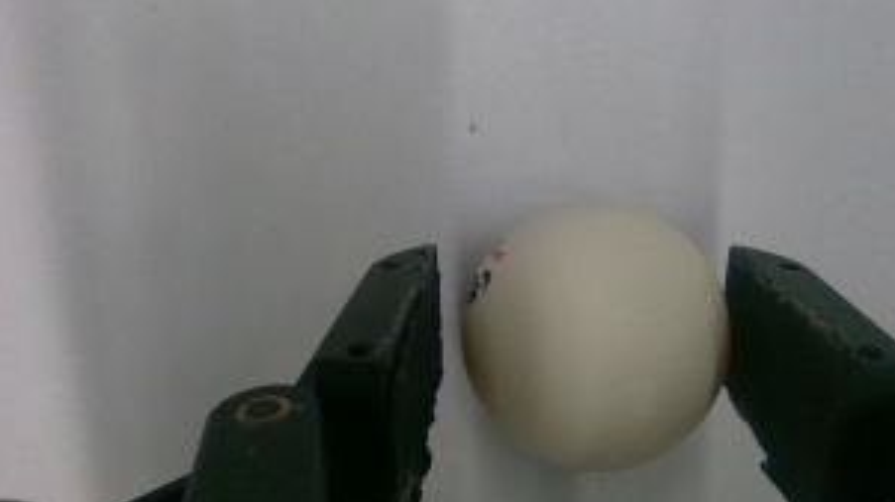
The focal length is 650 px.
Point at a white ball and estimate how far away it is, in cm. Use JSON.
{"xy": [596, 337], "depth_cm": 7.7}
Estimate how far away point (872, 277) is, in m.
0.12
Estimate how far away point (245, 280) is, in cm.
12.5
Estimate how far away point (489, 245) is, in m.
0.12
